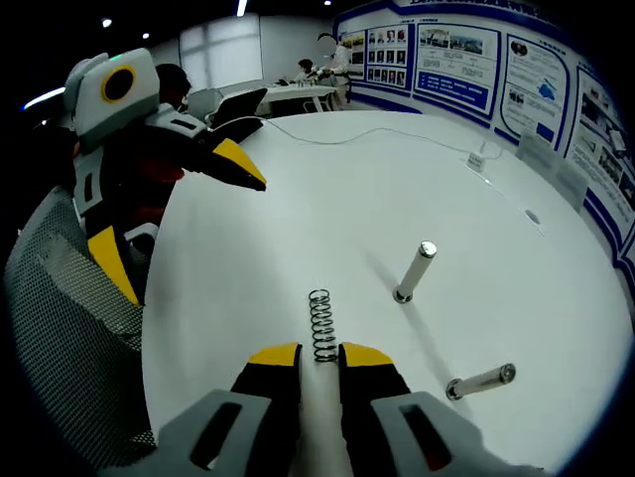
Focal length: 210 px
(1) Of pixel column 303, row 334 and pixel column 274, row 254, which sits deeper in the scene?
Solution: pixel column 274, row 254
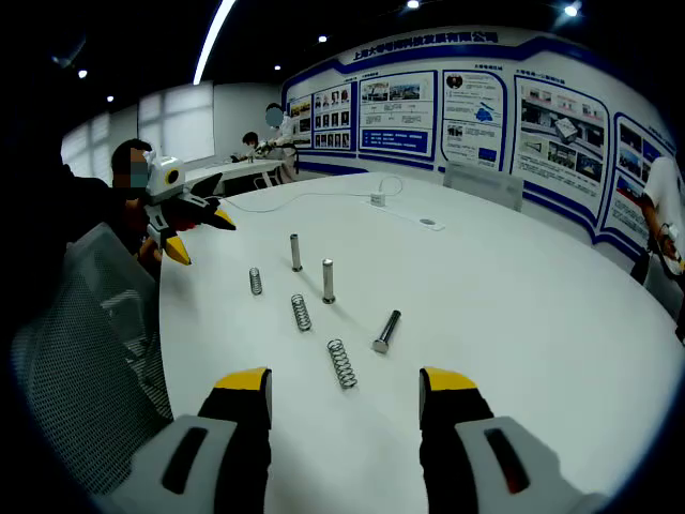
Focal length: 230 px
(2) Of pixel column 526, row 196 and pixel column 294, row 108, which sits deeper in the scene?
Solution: pixel column 294, row 108
